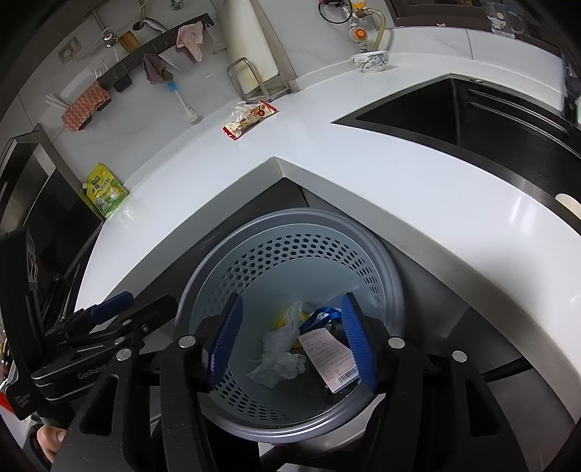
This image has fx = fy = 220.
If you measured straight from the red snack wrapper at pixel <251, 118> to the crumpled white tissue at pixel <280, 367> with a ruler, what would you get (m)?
approx. 0.470 metres
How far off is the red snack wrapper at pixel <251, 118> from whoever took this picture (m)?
approx. 0.401 metres
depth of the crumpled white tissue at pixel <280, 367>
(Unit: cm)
approx. 32.3 centimetres
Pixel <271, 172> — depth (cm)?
approx. 28.4 centimetres
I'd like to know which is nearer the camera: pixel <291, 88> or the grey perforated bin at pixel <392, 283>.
the grey perforated bin at pixel <392, 283>
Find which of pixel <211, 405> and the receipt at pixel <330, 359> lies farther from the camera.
the receipt at pixel <330, 359>
